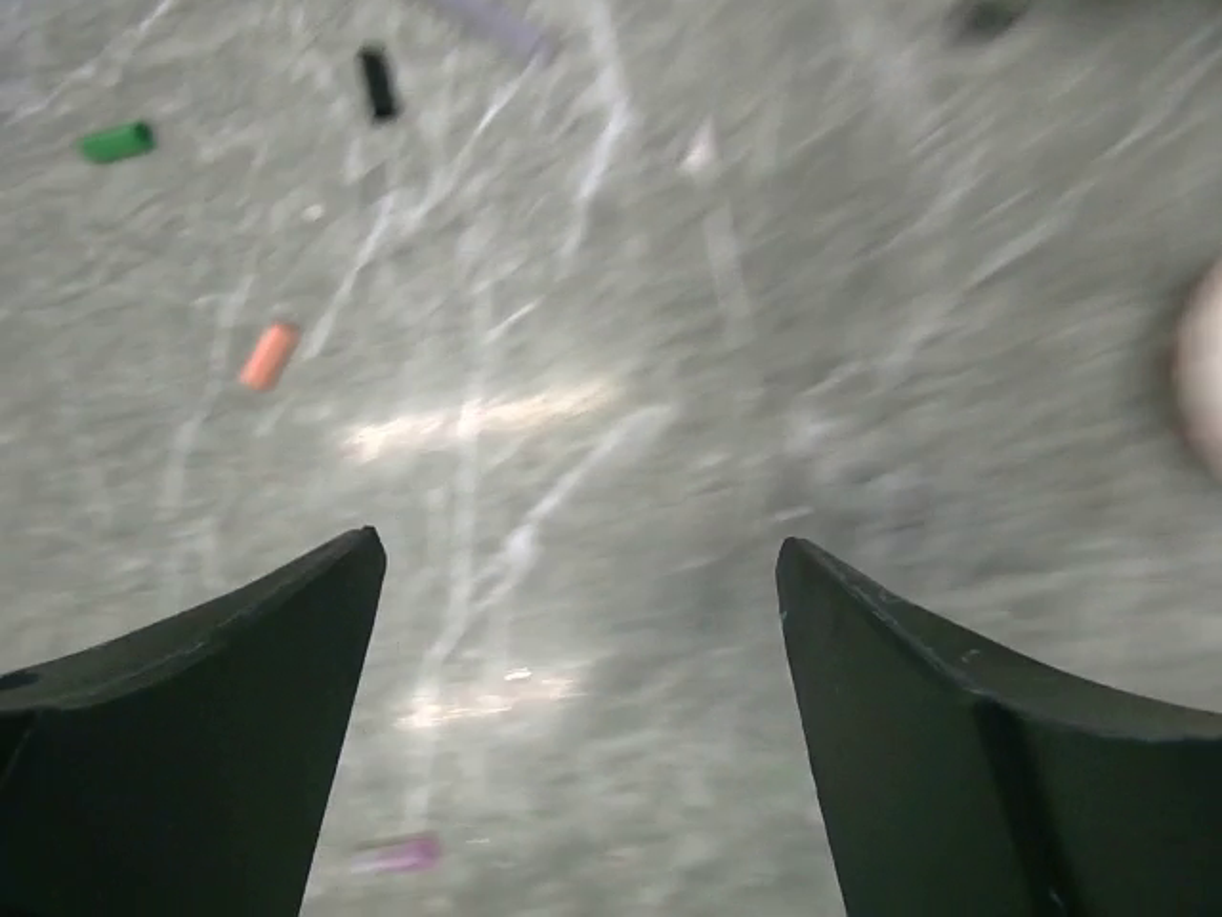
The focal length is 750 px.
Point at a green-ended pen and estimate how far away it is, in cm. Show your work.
Position in the image: (125, 142)
Edges: (80, 152), (154, 134)
Apparent size = √((154 − 80)² + (152 − 134)²) = 76 px
True size ≈ 3.6 cm
Depth = focal length × true size ÷ apparent size = 750 × 3.6 ÷ 76 = 35.5 cm
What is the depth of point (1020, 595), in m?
0.318
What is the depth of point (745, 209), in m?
0.325
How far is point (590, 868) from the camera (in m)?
0.338
